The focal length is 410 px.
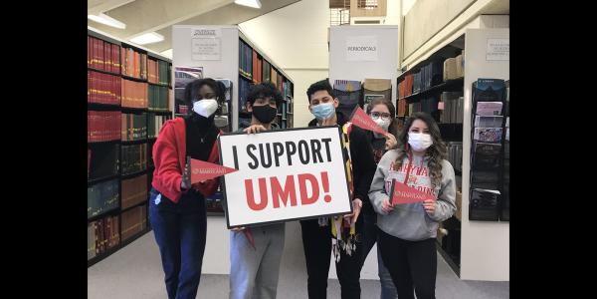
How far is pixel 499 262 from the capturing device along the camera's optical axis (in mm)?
3793

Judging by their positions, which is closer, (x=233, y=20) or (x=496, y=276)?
(x=496, y=276)

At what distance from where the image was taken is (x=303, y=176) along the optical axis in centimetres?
195

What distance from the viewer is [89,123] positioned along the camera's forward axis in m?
4.03

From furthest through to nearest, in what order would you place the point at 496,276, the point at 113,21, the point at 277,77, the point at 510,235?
the point at 113,21
the point at 277,77
the point at 496,276
the point at 510,235

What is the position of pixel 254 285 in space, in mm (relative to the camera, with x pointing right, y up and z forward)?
(-215, -659, 1968)

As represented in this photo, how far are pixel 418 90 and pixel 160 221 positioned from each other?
4894 mm

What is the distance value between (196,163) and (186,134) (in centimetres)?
43

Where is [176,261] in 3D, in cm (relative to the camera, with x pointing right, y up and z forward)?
(-69, -64, 231)

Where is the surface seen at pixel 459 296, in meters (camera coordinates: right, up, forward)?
(1.36, -1.24, 3.43)

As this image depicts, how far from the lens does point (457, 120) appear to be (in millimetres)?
4328

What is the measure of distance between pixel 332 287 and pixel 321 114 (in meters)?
1.95

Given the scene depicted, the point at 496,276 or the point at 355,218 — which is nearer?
the point at 355,218

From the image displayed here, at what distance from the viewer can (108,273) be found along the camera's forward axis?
3.87m

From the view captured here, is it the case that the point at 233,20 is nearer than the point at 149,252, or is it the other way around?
the point at 149,252

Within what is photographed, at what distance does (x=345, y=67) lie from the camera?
12.2 ft

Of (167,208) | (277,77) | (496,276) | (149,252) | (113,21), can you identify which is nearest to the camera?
(167,208)

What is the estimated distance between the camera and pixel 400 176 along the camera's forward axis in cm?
215

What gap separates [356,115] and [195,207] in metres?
1.03

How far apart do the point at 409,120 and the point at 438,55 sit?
405 cm

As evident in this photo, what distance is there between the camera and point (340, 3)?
23.8 feet

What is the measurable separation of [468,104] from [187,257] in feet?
9.40

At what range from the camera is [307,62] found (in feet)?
37.8
